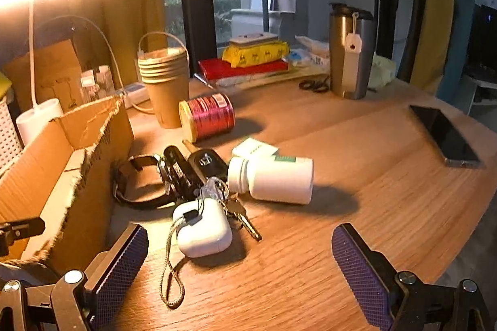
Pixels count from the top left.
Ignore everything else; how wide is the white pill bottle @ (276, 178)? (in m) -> Probably around 0.041 m.
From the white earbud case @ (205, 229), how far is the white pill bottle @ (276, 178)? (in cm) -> roughly 7.3 cm
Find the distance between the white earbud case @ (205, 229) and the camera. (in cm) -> Its depth is about 18.5 cm.
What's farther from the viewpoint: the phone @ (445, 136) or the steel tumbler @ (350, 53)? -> It would be the steel tumbler.
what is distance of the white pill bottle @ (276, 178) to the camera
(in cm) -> The white pill bottle @ (276, 178) sits about 21.0 cm away.
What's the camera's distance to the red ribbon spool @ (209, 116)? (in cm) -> The red ribbon spool @ (209, 116) sits about 29.9 cm away.
